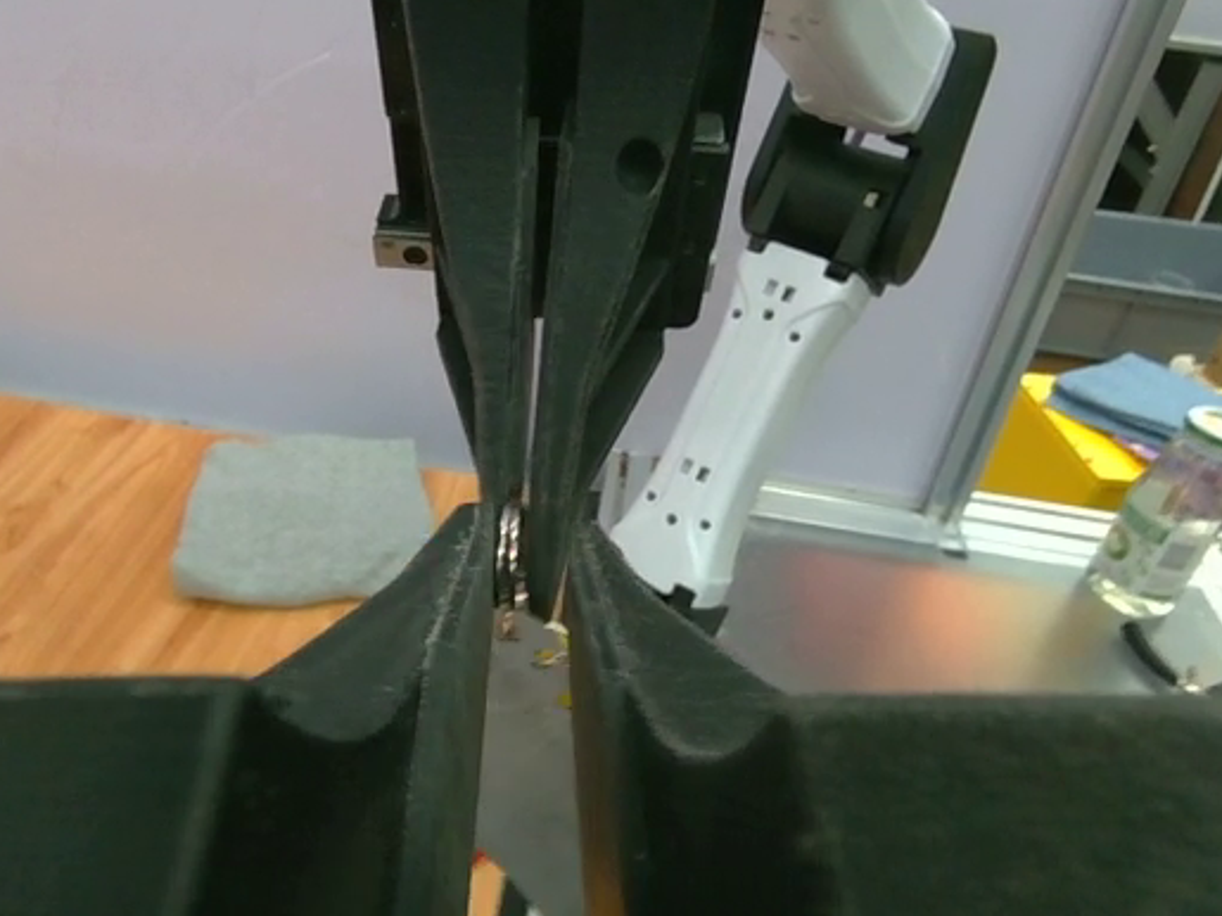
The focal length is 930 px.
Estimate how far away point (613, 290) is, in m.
0.159
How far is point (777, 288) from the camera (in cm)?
48.8
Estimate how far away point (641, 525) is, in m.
0.508
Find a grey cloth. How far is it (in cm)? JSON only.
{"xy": [307, 518], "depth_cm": 72.4}
